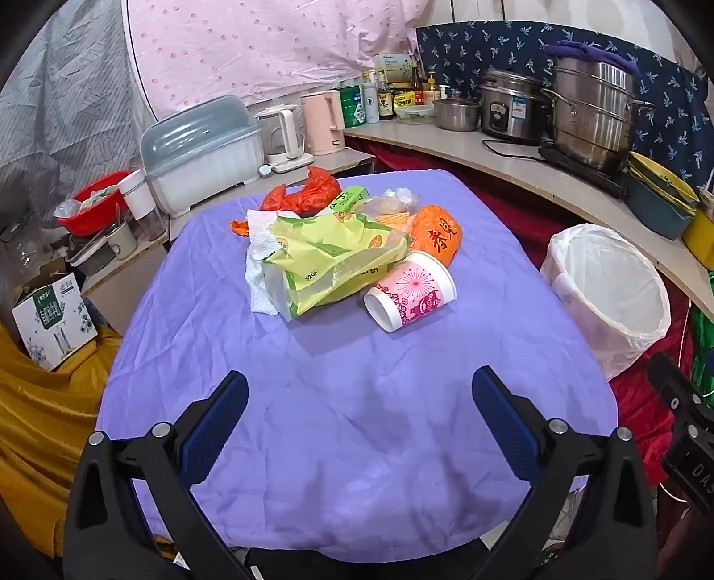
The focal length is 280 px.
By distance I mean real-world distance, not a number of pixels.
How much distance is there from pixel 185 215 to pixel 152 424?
686 millimetres

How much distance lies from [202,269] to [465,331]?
42.7 cm

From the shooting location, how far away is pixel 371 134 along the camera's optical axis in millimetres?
885

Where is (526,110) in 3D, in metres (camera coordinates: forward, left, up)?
(0.632, -0.554, 0.590)

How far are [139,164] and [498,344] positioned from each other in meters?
1.077

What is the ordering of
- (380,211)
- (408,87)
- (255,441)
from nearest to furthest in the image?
(255,441) < (380,211) < (408,87)

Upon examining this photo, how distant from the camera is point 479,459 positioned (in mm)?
194

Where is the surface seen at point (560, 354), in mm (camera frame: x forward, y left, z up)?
(253, -239, -77)

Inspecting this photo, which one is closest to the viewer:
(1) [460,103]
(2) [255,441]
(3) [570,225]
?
(2) [255,441]

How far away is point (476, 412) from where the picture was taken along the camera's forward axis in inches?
8.93

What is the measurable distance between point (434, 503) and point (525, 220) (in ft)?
2.180

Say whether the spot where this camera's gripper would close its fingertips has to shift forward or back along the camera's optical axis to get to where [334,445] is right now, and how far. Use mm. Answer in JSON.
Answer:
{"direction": "forward", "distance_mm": 89}

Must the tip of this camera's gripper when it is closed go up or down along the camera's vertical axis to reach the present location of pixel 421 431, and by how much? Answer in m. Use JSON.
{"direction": "down", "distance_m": 0.094}

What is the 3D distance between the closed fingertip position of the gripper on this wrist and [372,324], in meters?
0.184

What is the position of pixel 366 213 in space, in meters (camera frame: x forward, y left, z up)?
(0.406, -0.013, 0.116)

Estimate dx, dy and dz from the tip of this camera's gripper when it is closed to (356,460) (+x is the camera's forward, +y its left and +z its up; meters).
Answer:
(0.078, 0.001, -0.115)

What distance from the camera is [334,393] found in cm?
25.8

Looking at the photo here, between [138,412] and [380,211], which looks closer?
[138,412]

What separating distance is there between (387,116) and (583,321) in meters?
1.150

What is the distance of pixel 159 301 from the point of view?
381 mm

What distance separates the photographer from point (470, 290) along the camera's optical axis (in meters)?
0.339

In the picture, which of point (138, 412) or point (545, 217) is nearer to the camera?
point (138, 412)

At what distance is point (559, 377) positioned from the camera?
0.766ft

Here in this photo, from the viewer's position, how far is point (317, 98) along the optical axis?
0.780 meters

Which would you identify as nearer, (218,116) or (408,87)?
(218,116)

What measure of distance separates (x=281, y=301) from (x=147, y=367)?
0.226 metres

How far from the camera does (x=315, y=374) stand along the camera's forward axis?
0.274 meters
